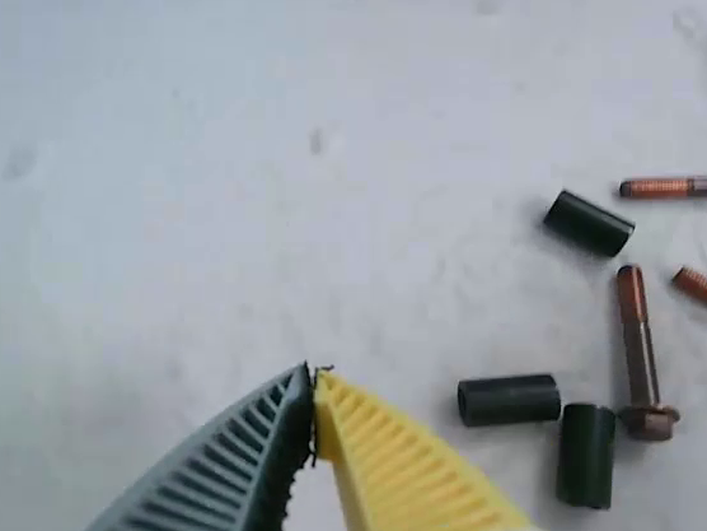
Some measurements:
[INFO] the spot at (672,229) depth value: 26.2 cm.
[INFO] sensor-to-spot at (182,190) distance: 27.1 cm.
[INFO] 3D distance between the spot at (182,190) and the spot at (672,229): 22.6 cm.
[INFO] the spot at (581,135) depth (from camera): 28.8 cm.
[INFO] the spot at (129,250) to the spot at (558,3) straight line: 27.5 cm.
